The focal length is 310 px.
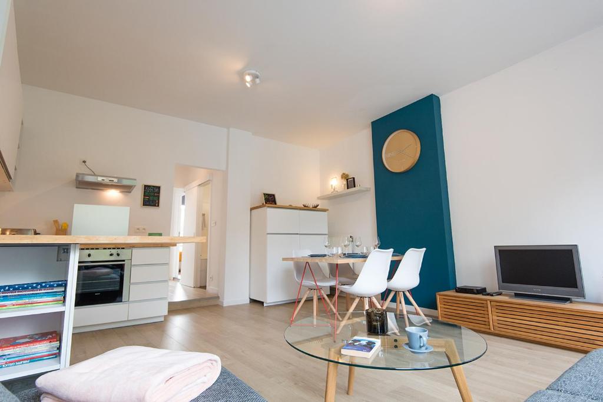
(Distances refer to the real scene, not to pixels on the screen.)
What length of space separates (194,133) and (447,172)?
148 inches

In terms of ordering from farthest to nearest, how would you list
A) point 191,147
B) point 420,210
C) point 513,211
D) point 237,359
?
point 191,147 > point 420,210 > point 513,211 > point 237,359

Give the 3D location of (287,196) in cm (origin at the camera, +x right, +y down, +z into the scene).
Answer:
(-27, -8, 568)

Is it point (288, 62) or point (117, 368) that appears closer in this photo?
point (117, 368)

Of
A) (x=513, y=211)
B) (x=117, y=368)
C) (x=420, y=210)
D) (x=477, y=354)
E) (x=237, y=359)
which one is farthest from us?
(x=420, y=210)

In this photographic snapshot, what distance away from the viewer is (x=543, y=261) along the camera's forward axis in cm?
287

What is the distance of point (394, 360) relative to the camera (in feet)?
4.16

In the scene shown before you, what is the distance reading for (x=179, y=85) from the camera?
12.4 ft

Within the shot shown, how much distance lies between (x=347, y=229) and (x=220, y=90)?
9.94ft

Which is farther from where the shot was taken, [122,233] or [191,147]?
[191,147]

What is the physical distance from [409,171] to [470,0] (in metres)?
2.10

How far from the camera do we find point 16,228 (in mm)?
3217

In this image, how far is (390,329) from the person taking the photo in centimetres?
173

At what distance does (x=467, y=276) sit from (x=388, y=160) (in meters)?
1.87

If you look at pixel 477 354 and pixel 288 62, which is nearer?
pixel 477 354

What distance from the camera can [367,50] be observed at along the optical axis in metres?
3.17

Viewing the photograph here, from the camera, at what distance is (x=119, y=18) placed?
2.69 metres

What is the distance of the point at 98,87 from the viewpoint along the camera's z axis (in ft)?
12.4

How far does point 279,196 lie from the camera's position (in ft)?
18.4

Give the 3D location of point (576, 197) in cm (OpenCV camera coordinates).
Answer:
(262, -3, 291)

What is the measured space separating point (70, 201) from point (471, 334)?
4.40 meters

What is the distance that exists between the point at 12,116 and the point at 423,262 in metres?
4.53

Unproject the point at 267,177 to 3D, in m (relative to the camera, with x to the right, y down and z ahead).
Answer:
(-0.61, -0.43, 5.53)
